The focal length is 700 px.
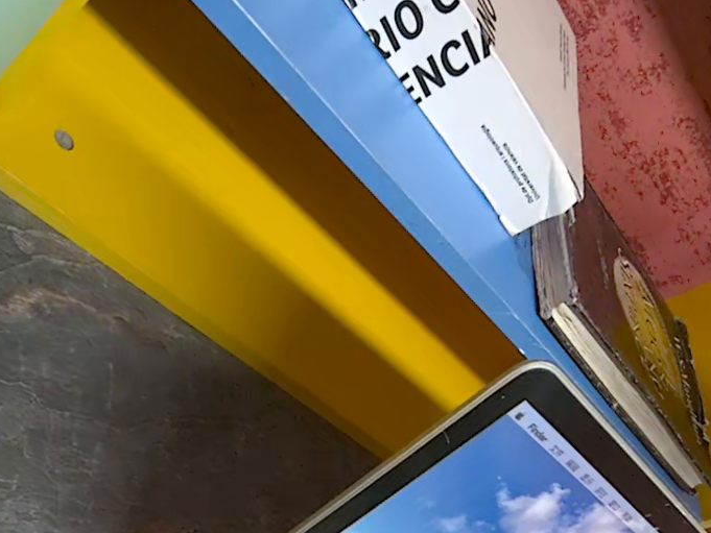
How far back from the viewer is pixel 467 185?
0.367 meters

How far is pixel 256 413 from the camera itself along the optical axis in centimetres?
39.1

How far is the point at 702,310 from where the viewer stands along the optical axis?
583mm

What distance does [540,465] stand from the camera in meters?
0.223

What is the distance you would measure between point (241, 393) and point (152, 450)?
71 millimetres

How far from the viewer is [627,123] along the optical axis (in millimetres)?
594

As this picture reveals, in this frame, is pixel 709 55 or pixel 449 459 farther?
pixel 709 55

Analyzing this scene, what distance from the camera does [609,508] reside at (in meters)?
0.242

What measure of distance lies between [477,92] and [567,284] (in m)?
0.104

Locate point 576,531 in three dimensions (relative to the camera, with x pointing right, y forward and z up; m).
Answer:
(0.082, 0.247, -0.093)

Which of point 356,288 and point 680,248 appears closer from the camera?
point 356,288

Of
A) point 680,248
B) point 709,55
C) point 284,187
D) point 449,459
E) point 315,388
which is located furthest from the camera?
point 680,248

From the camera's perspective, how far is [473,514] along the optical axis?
23.1 cm

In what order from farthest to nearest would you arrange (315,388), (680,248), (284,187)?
(680,248) > (284,187) > (315,388)

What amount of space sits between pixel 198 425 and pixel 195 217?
0.363 ft

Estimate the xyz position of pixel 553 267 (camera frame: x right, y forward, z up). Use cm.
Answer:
(10.8, 38.6, -0.3)

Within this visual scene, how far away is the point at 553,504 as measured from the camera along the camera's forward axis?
23.5cm

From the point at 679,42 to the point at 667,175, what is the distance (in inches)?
4.62

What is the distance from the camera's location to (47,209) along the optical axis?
335 mm

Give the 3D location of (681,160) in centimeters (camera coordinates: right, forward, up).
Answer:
(27.5, 61.3, 7.8)

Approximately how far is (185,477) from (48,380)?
0.254 feet

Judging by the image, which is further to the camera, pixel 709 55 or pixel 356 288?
pixel 709 55

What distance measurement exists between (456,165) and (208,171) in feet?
0.488
